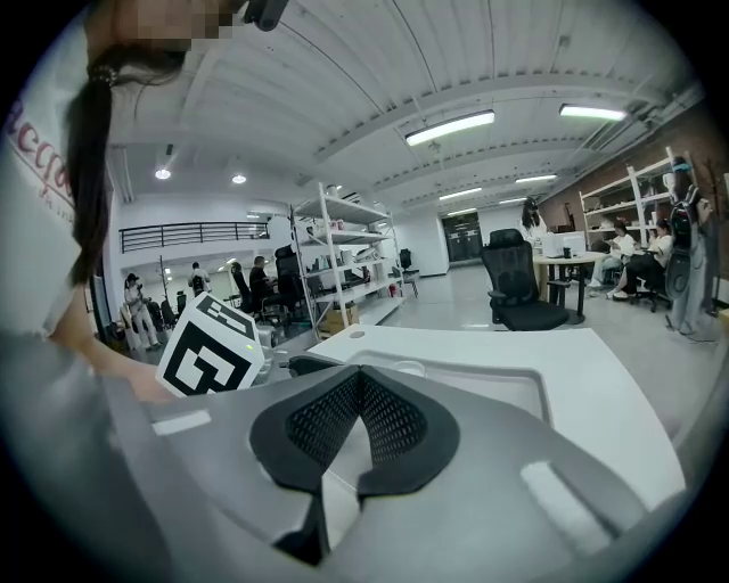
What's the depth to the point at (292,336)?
158.5 centimeters
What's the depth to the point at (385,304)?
247.1 centimeters
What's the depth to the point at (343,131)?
143.8 centimeters
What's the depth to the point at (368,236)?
190.7 centimeters
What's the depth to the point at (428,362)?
23.7 centimeters
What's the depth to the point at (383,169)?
246.2 centimeters
